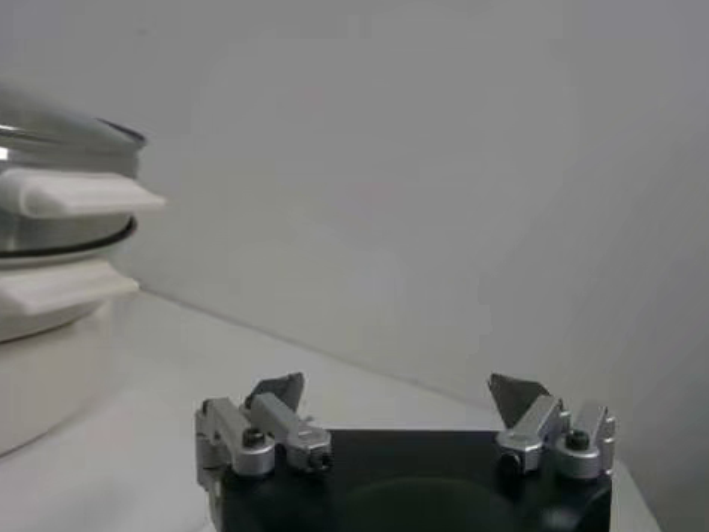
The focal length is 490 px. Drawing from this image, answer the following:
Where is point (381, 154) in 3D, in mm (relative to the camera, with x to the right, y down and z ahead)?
(32, -129, 568)

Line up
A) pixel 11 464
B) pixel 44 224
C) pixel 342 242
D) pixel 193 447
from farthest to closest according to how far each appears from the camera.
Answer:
pixel 342 242 > pixel 193 447 > pixel 11 464 > pixel 44 224

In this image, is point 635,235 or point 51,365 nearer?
point 51,365

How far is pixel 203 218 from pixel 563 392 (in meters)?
0.491

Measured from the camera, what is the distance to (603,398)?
21.46 inches

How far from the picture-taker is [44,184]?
0.272 metres

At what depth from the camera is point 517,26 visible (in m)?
0.506

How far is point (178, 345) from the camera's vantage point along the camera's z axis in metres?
0.555

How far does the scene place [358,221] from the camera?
1.929 feet

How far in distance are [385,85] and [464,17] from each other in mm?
110

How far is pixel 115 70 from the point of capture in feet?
2.090

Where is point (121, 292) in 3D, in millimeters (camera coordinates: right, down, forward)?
(-160, 18, 342)

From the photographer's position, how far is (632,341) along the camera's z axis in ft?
1.729

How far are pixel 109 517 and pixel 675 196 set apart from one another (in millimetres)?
571

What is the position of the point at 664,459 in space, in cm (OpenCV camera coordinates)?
(35.6, 22.1, 53.9)

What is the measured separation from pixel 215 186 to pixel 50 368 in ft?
1.084

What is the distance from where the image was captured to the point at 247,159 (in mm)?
612

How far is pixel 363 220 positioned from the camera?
0.586m

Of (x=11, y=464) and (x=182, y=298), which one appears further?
(x=182, y=298)

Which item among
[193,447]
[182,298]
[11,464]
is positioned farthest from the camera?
[182,298]

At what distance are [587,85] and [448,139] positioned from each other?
152mm

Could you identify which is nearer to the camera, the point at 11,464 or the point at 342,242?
the point at 11,464

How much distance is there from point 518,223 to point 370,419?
267 millimetres
